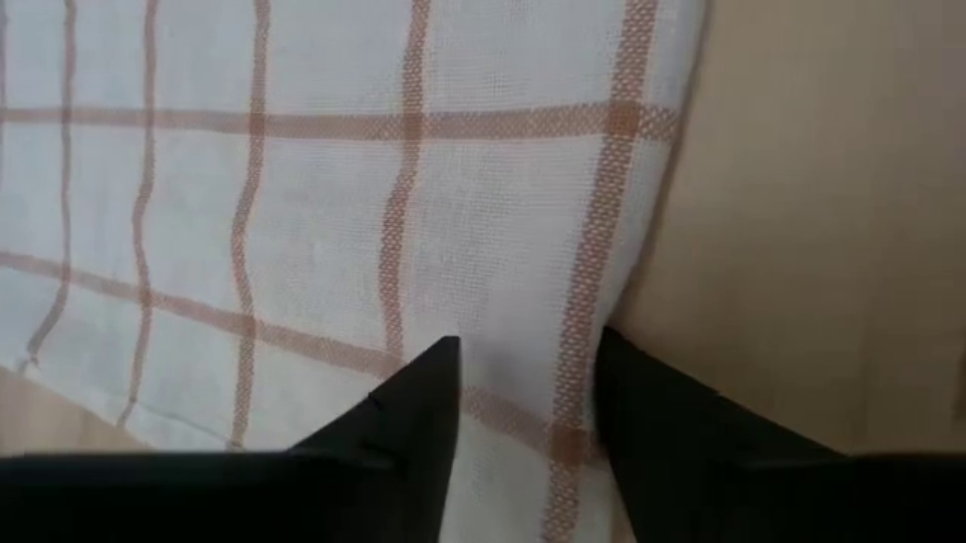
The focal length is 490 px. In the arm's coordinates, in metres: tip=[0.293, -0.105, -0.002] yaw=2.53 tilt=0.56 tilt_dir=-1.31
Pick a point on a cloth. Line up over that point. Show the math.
Cloth: pixel (323, 183)
Going straight down, the gripper lands at: (532, 361)
Error right in the image ≈ -0.055 m
Error up in the image ≈ 0.044 m
Image right, in the arm's axes = (cos(yaw), sin(yaw)) = (cos(2.53), sin(2.53)) = (-0.819, 0.574)
Image up, in the arm's axes = (-sin(yaw), cos(yaw)) = (-0.574, -0.819)
Move = error right * image right + error up * image up = -0.055 * (-0.819, 0.574) + 0.044 * (-0.574, -0.819) = (0.020, -0.068) m
Target = tip + move = (0.293, -0.105) + (0.020, -0.068) = (0.313, -0.173) m
Length of the move = sqrt(0.020^2 + (-0.068)^2) = 0.071 m
Lined up before the move (within 0.02 m)? 0.071 >= 0.02, so no
